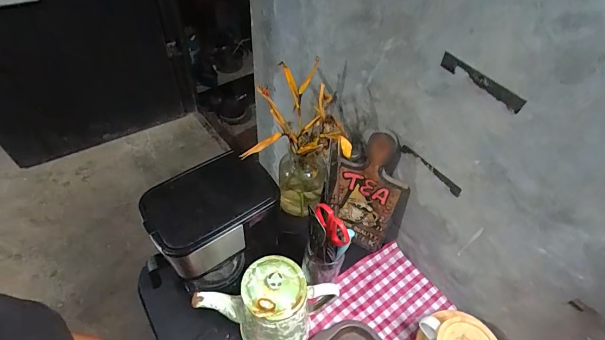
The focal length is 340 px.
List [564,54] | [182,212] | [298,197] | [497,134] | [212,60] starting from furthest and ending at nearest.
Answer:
[212,60] > [298,197] > [182,212] > [497,134] > [564,54]

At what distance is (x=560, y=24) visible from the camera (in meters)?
0.357

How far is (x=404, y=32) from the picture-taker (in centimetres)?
51.7

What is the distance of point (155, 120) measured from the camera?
1.949m

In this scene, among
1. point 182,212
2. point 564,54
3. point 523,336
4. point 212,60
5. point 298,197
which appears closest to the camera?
point 564,54

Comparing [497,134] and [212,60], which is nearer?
[497,134]

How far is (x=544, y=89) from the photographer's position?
0.394 metres

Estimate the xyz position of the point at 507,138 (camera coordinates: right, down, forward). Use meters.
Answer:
(0.275, -0.042, 0.462)

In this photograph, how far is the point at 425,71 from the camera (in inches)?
20.51

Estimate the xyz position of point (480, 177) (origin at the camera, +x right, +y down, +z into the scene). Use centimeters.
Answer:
(27.1, 1.1, 52.3)

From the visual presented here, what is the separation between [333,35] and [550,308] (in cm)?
58.7

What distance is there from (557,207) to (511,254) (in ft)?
0.418

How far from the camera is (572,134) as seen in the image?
388mm

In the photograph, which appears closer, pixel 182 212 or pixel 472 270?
pixel 182 212

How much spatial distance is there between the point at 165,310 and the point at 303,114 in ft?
1.662

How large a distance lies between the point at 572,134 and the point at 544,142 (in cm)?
3.4

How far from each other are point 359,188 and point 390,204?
0.225 feet

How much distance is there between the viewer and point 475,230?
57.7cm

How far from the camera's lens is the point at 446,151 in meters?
0.557

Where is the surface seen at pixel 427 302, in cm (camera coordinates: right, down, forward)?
(26.0, 27.6, 71.5)

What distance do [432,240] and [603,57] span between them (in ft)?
1.416

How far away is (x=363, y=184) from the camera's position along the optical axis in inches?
27.43

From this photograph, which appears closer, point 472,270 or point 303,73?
point 472,270
